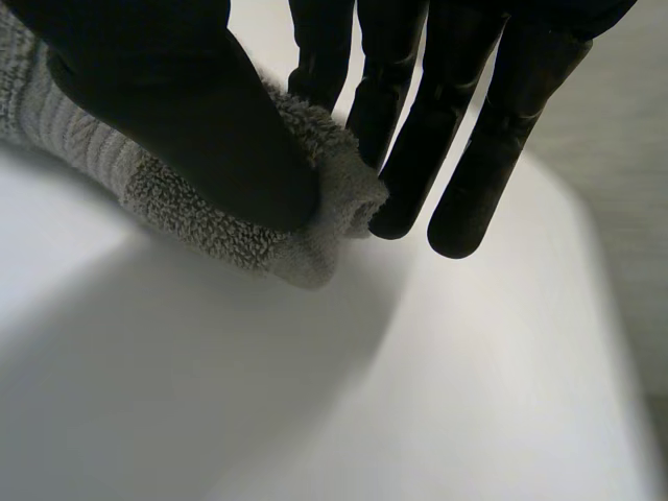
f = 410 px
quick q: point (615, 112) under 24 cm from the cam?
No
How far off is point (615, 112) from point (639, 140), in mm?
Roughly 50 mm
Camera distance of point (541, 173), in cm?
Roughly 56.1 cm
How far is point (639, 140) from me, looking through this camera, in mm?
Roughly 531 mm
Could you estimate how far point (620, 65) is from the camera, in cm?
Roughly 50.3 cm
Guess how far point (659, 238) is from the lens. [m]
Roughly 0.575 m
